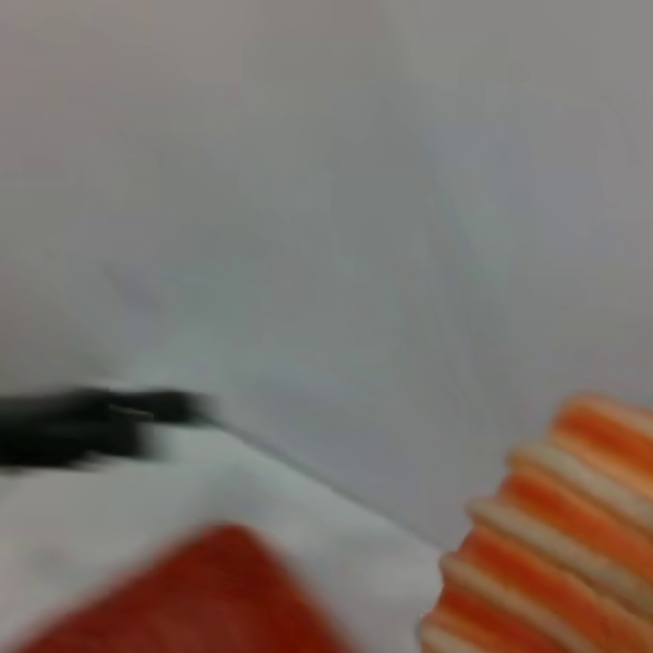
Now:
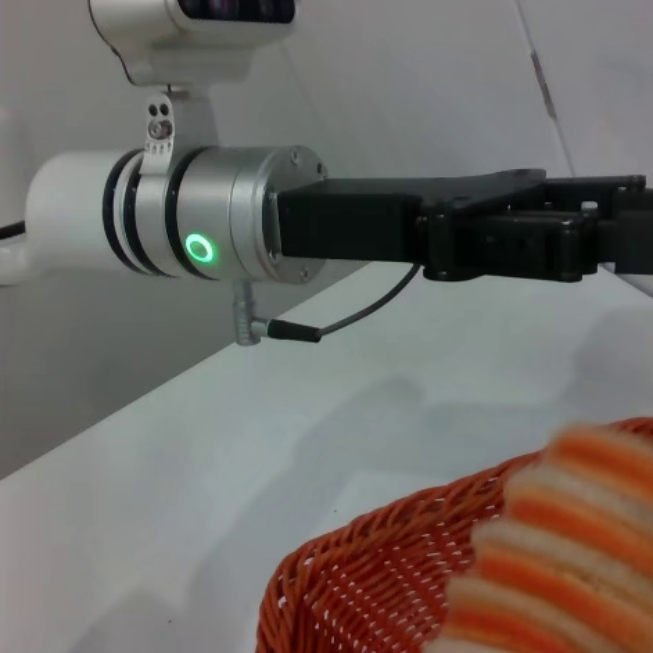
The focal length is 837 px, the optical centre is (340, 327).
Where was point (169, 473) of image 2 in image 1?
out of view
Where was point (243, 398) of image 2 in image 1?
out of view
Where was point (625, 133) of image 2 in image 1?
[177, 319]
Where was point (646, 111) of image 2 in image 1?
[184, 304]
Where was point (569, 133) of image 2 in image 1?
[144, 320]
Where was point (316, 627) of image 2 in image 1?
out of view
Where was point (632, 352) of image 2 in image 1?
[214, 481]
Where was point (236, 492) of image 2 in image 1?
out of view
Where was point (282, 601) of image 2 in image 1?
out of view
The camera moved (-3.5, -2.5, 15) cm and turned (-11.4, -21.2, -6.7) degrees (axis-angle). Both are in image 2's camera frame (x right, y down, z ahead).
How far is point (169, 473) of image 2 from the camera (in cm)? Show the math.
Match in image 1: out of view, so can't triangulate
Depth by eye ≈ 62.3 cm
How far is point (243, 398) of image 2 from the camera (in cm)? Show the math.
Match in image 1: out of view, so can't triangulate
Depth by eye ≈ 65.9 cm
